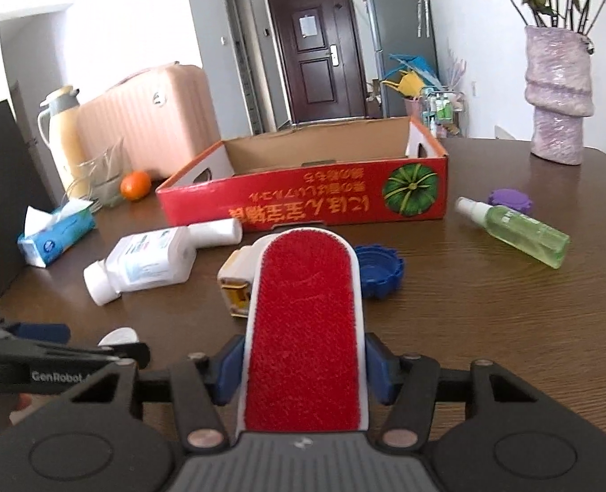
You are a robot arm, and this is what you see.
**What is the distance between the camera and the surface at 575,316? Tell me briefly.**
About 18.7cm from the camera.

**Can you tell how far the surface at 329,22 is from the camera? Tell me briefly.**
Approximately 389.7cm.

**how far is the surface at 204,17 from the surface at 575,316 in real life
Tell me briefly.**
I get 335.7cm.

